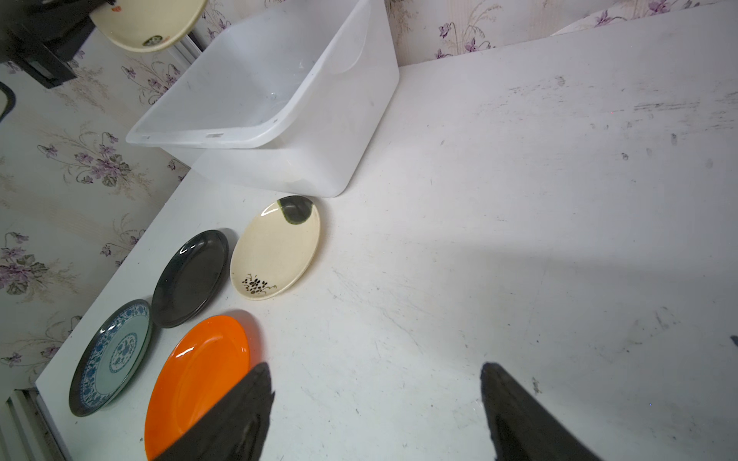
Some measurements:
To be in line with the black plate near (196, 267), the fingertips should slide eleven inches left.
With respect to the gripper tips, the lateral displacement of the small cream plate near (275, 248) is five inches left.
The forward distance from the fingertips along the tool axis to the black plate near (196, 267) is twelve inches.
